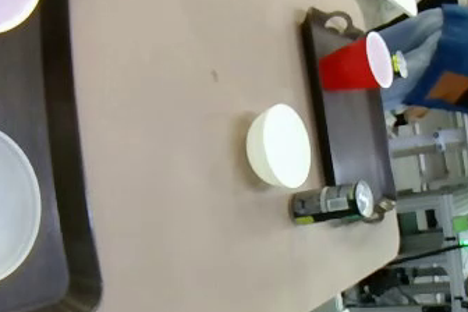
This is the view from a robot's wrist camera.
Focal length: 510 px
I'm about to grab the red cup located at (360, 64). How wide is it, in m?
0.084 m
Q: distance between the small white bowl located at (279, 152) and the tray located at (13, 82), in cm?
35.3 cm
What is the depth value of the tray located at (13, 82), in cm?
37.8 cm
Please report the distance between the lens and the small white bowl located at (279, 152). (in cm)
65.0 cm
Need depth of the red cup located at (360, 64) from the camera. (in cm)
85.5 cm
